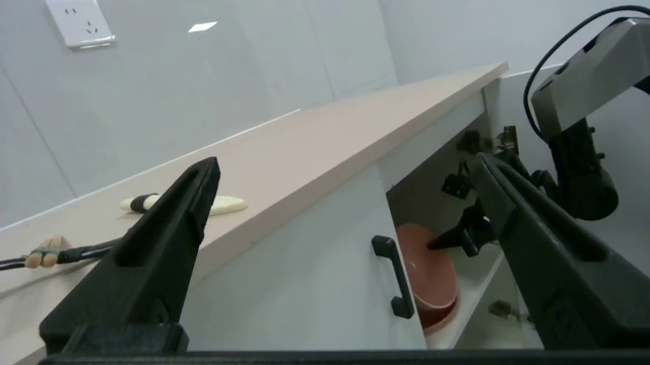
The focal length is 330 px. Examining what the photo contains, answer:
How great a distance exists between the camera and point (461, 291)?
2.044 ft

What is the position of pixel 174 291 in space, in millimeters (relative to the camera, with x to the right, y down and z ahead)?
(-40, 27, 88)

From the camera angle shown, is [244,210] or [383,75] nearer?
[244,210]

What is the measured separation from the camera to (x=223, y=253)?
202mm

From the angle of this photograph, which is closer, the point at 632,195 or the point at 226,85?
the point at 632,195

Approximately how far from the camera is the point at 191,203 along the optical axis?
10.1 cm

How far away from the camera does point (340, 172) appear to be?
286mm

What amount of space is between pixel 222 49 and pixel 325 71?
0.38 m

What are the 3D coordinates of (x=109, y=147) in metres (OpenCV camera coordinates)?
(-0.452, -0.088, 0.694)

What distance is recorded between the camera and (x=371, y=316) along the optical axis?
12.20 inches

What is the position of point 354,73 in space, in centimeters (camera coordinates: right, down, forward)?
(11.0, -42.7, 122.7)

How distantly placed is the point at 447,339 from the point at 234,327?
43.6cm

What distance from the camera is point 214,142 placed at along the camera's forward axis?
0.86 meters

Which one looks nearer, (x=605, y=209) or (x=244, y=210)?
(x=244, y=210)

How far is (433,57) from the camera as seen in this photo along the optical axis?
4.103 ft

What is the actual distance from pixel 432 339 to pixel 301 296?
1.243ft

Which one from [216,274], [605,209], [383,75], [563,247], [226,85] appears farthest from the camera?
[383,75]

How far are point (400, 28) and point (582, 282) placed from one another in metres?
1.38

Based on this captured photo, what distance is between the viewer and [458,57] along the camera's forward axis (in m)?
1.20

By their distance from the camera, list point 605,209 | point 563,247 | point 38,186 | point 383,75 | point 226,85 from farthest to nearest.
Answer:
point 383,75 → point 226,85 → point 38,186 → point 605,209 → point 563,247

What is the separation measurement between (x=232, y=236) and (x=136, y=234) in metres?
0.12

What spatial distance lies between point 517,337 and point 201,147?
864 millimetres

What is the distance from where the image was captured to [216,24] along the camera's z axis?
85.6 centimetres
